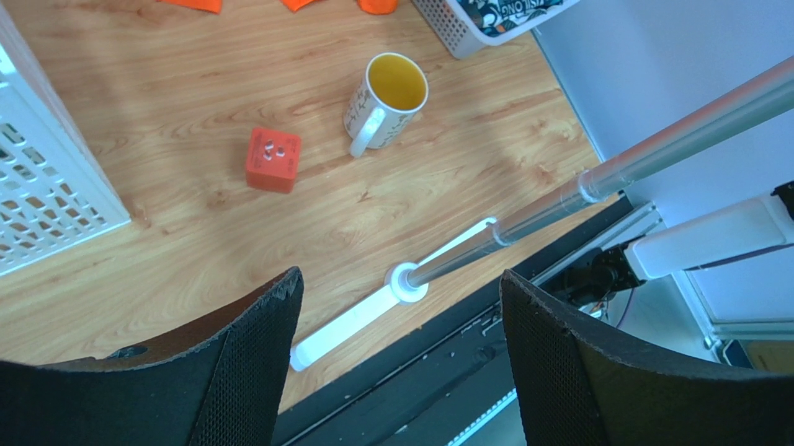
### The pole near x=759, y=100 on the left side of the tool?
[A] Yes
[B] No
B

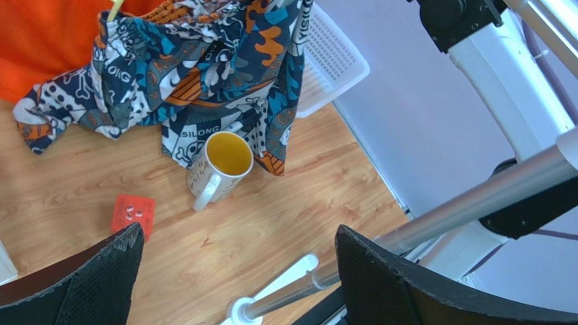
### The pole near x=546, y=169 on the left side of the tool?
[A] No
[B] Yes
A

